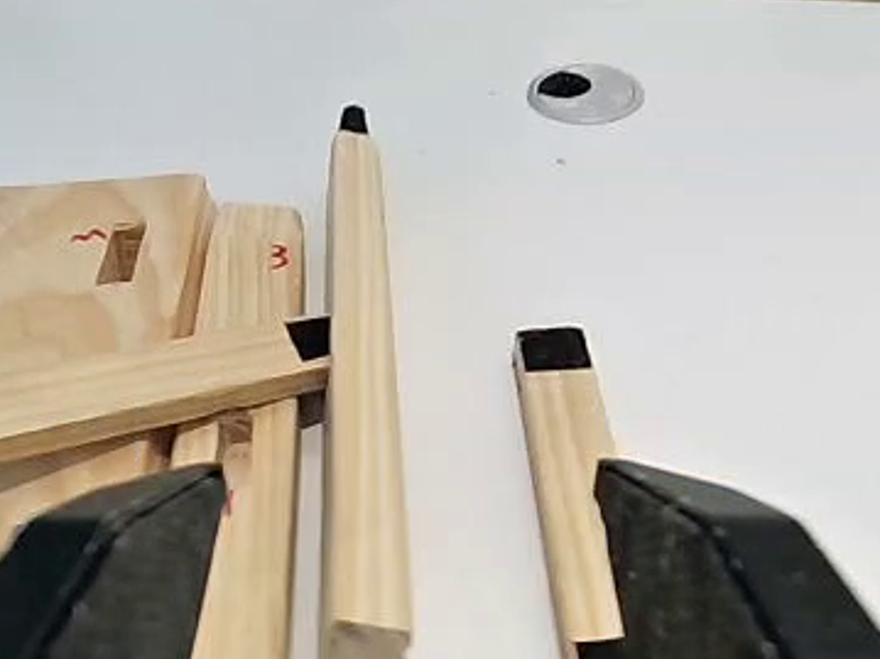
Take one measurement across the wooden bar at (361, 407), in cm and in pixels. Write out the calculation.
True size ≈ 2.0 cm
Edge pixels: (327, 407), (398, 409)
Apparent size = √((398 − 327)² + (409 − 407)²) = 71 px
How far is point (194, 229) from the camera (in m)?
0.276
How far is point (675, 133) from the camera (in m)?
0.348
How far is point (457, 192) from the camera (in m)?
0.327
